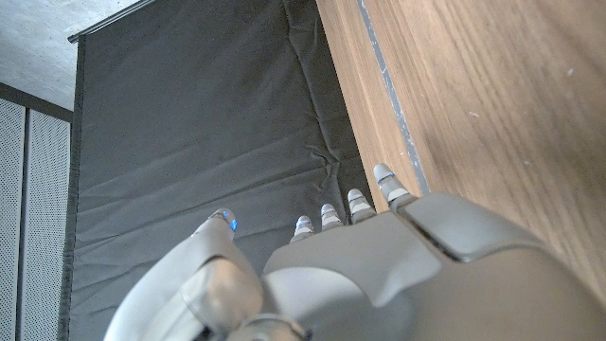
Comparing the point at (x=490, y=128) with the point at (x=113, y=156), the object at greater depth is the point at (x=113, y=156).
Measured point to point, the point at (x=113, y=156) and the point at (x=490, y=128) are 0.86m apart.
The point at (x=445, y=187) has a depth from the camera of 0.20m.
Between the point at (x=86, y=28) and the point at (x=301, y=116), the distance is 0.96m.
The estimated distance from the point at (x=170, y=33) to the point at (x=229, y=22) is 0.22m.
In camera coordinates, the point at (x=229, y=22) has a depth of 0.69m.
The distance from the camera to the point at (x=170, y=33) comes out to 0.73m.
The point at (x=86, y=28) has a depth from the camera of 0.83m.
